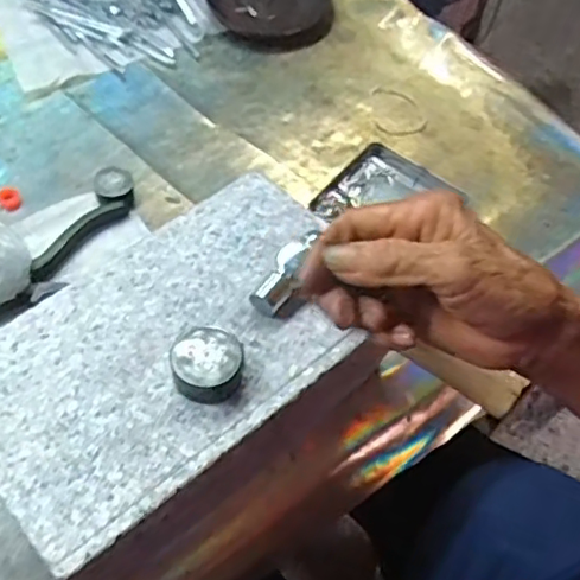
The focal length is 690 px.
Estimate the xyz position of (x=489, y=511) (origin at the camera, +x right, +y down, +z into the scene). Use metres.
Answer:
(0.145, 0.162, 0.505)

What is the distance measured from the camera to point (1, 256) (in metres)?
0.46

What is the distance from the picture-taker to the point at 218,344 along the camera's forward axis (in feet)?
1.20

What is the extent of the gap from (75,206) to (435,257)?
0.34 meters

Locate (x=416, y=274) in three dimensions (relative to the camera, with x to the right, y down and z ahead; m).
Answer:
(0.054, -0.006, 0.303)

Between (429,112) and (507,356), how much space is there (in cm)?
35.4

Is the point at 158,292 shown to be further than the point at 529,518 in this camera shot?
No

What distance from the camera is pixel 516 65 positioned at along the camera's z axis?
1474mm

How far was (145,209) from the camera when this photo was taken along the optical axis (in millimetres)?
549

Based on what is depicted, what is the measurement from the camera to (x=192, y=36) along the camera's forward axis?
673mm

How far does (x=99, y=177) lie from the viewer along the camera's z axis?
54.6 cm

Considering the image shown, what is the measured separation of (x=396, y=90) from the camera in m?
0.64

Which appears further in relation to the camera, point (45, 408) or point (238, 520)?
point (238, 520)

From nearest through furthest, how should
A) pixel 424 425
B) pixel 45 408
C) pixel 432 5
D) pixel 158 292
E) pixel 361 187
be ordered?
1. pixel 45 408
2. pixel 158 292
3. pixel 424 425
4. pixel 361 187
5. pixel 432 5

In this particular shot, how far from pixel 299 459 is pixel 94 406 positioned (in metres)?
0.14

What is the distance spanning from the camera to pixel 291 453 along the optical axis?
16.96 inches

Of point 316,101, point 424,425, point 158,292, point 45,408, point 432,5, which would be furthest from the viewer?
point 432,5

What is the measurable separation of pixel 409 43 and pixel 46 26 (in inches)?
13.60

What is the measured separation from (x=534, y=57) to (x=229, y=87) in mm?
1028

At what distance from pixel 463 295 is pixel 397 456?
0.22 m

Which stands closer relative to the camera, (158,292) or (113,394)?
(113,394)

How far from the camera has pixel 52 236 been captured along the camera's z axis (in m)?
0.51

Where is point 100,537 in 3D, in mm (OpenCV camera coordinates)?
(-92, 120, 325)
